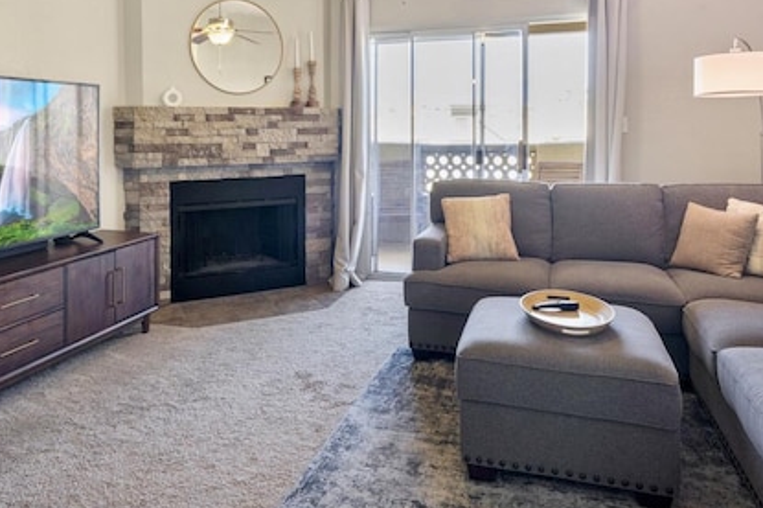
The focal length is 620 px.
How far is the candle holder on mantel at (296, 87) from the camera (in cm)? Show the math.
Edge pixels: (297, 65), (296, 110)
Real size: about 37.0 cm
Size in the image = sqrt((297 - 296)^2 + (110 - 65)^2) = 45 px
Depth = focal length * real size / size in the image = 620 * 37.0 / 45 = 509.8 cm
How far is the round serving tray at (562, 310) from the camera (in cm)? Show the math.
Edge pixels: (520, 301), (612, 322)
Real size: about 36.8 cm
Size in the image = sqrt((612 - 520)^2 + (322 - 301)^2) = 94 px
Depth = focal length * real size / size in the image = 620 * 36.8 / 94 = 242.7 cm
